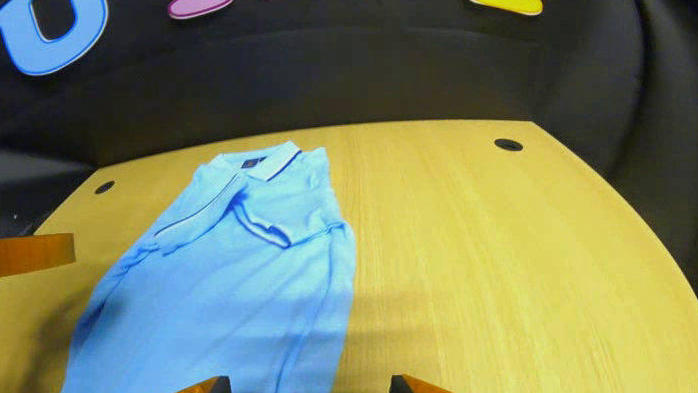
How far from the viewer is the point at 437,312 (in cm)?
25.6

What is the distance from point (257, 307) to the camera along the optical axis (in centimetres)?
27.3

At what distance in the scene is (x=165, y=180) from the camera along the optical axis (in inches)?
21.70

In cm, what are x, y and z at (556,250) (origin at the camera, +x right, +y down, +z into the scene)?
(23.9, 5.7, 30.4)

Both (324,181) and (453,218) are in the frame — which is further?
(324,181)

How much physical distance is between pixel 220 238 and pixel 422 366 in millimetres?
288

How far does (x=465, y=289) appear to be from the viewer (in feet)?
0.902

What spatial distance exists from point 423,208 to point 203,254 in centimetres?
27.7

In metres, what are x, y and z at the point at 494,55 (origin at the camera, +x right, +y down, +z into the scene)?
(0.291, -0.321, 0.526)

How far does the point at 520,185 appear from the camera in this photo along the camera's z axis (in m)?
0.424

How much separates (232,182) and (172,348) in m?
0.262

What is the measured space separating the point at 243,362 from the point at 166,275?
0.169 metres

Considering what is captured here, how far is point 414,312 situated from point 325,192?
0.228 metres

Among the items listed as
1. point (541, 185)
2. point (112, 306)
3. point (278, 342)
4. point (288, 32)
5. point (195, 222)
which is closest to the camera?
point (278, 342)

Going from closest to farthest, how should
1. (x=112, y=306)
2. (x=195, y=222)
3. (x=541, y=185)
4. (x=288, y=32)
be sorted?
(x=112, y=306)
(x=195, y=222)
(x=541, y=185)
(x=288, y=32)

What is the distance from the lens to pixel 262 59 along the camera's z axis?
0.516 metres

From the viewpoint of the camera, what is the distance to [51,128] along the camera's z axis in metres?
0.498

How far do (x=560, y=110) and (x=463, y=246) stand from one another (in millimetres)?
547

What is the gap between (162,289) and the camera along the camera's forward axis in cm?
29.7

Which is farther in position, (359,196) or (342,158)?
(342,158)

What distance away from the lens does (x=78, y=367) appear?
19.3 cm

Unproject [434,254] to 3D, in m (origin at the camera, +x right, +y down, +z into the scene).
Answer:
(0.091, 0.066, 0.320)

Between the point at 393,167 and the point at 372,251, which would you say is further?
the point at 393,167
